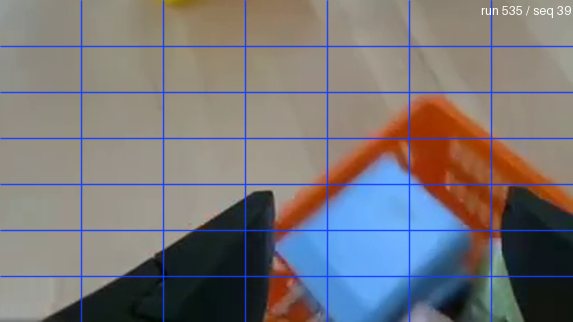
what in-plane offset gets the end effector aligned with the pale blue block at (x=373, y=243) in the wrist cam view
0.1 cm left / 4.6 cm down
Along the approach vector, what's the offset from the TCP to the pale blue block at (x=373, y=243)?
5.9 cm
